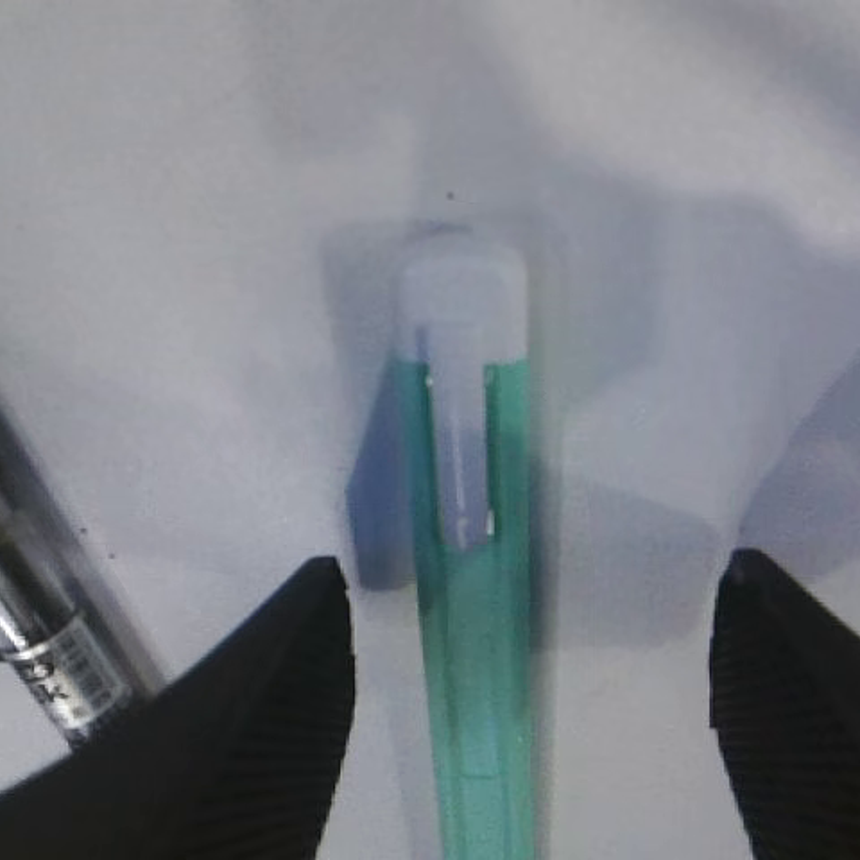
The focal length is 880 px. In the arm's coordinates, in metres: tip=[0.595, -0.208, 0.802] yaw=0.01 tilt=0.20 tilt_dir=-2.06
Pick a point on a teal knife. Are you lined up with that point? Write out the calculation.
Teal knife: pixel (473, 647)
Where the gripper would land: (524, 580)
Offset right in the picture: about -0.006 m
Offset up in the picture: about -0.007 m
Picture right, in the arm's axes = (cos(yaw), sin(yaw)) = (cos(0.01), sin(0.01)) = (1.000, 0.010)
Picture up, in the arm's axes = (-sin(yaw), cos(yaw)) = (-0.010, 1.000)
Move = offset right * picture right + offset up * picture up = -0.006 * (1.000, 0.010) + (-0.007) * (-0.010, 1.000) = (-0.006, -0.007) m
Target = tip + move = (0.595, -0.208) + (-0.006, -0.007) = (0.589, -0.215) m
Length of the move = sqrt((-0.006)^2 + (-0.007)^2) = 0.009 m
Lined up (within 0.02 m)? 0.009 < 0.02, so yes
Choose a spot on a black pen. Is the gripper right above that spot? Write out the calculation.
Black pen: pixel (29, 593)
Where the gripper would land: (524, 580)
Offset right in the picture: about -0.069 m
Offset up in the picture: about -0.004 m
Picture right, in the arm's axes = (cos(yaw), sin(yaw)) = (cos(0.01), sin(0.01)) = (1.000, 0.010)
Picture up, in the arm's axes = (-sin(yaw), cos(yaw)) = (-0.010, 1.000)
Move = offset right * picture right + offset up * picture up = -0.069 * (1.000, 0.010) + (-0.004) * (-0.010, 1.000) = (-0.069, -0.005) m
Target = tip + move = (0.595, -0.208) + (-0.069, -0.005) = (0.526, -0.213) m
Length of the move = sqrt((-0.069)^2 + (-0.005)^2) = 0.069 m
Lined up (within 0.02 m)? 0.069 >= 0.02, so no
